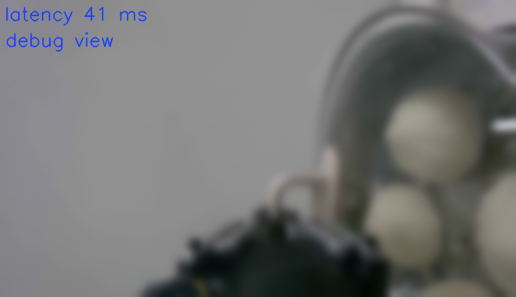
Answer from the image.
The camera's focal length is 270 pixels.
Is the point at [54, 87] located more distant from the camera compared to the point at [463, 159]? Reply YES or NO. YES
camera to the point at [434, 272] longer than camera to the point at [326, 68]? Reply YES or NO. NO
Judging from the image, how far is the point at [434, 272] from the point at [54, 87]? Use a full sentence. A straight line from the point at [434, 272] to the point at [54, 87] would be 25.5 inches long.
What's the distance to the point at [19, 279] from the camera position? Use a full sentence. The point at [19, 279] has a depth from the camera of 19.5 inches.
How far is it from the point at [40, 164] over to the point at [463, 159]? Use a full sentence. The Euclidean distance from the point at [40, 164] to the point at [463, 159] measures 25.2 inches.
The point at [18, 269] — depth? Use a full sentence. From the lens, the point at [18, 269] is about 19.5 inches away.
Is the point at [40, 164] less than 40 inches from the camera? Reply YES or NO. YES
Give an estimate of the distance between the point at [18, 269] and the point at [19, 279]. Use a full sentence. The direct distance between the point at [18, 269] and the point at [19, 279] works out to 0.8 inches.
